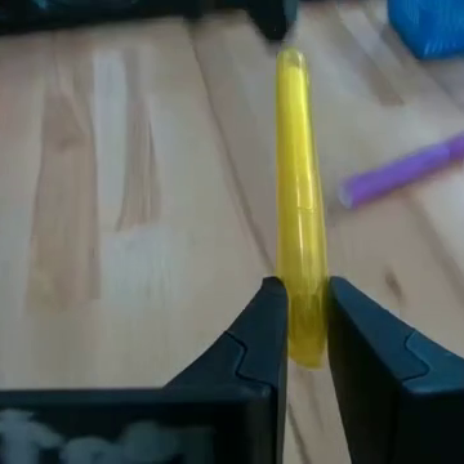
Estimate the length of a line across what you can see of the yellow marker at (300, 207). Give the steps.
True size ≈ 1.2 cm
Edges: (277, 207), (322, 207)
Size in the image = 322 - 277 = 45 px
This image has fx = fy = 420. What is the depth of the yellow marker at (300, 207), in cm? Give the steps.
Distance = focal length × true size / size in the image = 420 × 1.2 / 45 = 11.2 cm
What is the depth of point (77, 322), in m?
0.238
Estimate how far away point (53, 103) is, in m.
0.361
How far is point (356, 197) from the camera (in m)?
0.287
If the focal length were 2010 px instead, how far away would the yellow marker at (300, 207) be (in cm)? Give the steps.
Distance = focal length × true size / size in the image = 2010 × 1.2 / 45 = 53.6 cm
